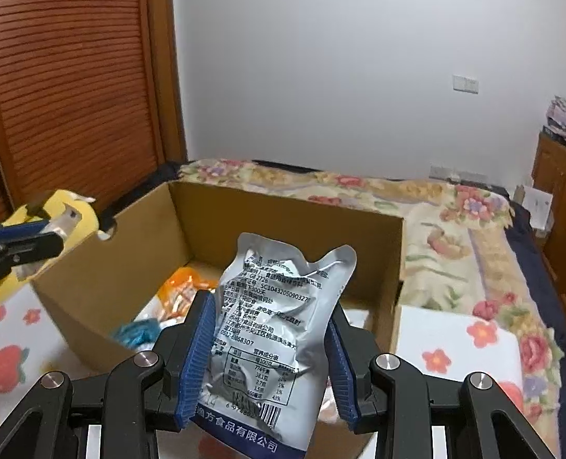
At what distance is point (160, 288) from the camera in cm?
36.5

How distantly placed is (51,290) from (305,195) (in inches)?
41.07

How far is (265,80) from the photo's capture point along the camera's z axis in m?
1.95

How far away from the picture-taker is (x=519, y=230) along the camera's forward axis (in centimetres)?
97.8

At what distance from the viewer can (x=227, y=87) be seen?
204.0 cm

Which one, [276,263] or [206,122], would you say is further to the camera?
[206,122]

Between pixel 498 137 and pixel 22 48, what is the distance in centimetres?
236.5

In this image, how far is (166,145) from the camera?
1.30 metres

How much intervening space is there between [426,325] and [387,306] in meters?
0.12

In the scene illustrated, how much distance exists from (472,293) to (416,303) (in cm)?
17.5

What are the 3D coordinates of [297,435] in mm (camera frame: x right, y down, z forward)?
(6, 68, 90)

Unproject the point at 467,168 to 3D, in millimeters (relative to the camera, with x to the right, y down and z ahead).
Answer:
(1221, -387, 1837)

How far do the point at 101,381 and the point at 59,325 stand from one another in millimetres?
245

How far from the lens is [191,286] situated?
38.5 cm

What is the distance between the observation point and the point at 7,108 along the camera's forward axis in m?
0.56

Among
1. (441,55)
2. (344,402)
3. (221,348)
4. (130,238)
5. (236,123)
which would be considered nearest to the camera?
(344,402)

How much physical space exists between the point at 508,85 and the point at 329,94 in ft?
3.87

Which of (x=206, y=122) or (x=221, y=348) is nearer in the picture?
(x=221, y=348)

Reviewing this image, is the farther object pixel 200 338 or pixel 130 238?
pixel 130 238

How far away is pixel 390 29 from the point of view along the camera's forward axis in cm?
154.1

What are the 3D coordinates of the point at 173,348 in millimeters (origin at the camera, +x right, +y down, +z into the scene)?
(-31, 34, 83)

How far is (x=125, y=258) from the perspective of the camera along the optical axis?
34.1cm

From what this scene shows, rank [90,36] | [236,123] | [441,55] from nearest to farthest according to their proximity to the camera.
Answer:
[90,36]
[441,55]
[236,123]
